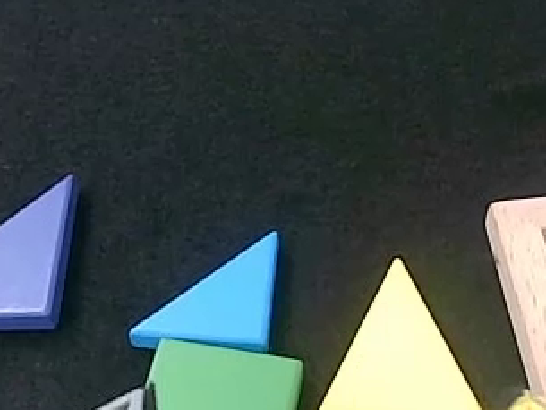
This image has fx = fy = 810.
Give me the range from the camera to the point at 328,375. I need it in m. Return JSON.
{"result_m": 0.192}

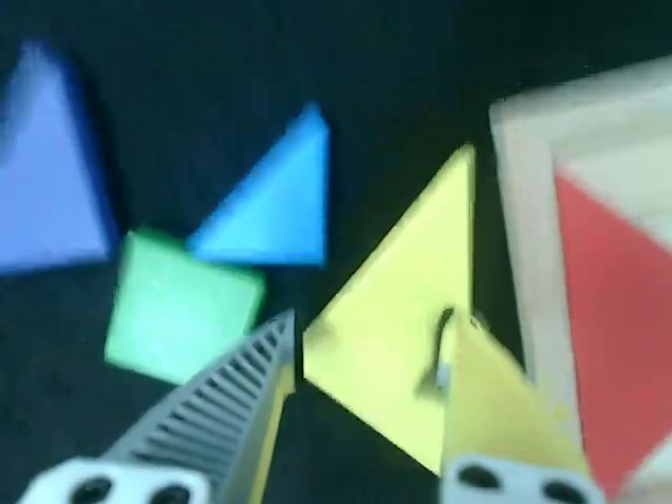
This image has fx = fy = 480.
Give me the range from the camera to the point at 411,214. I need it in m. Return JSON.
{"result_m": 0.112}

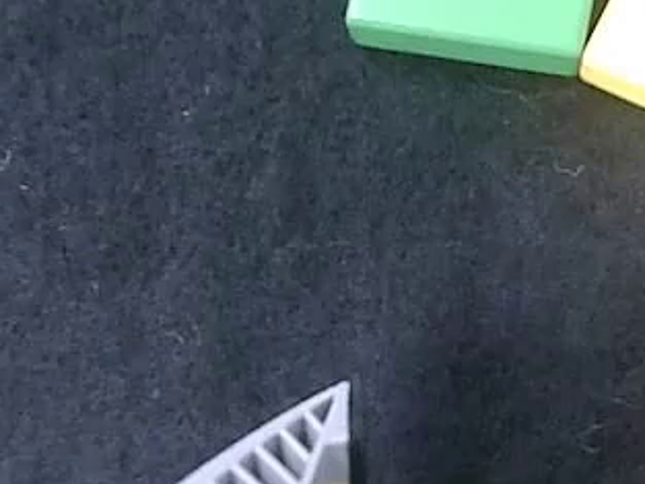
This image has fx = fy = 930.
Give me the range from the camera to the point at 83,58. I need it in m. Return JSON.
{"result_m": 0.158}

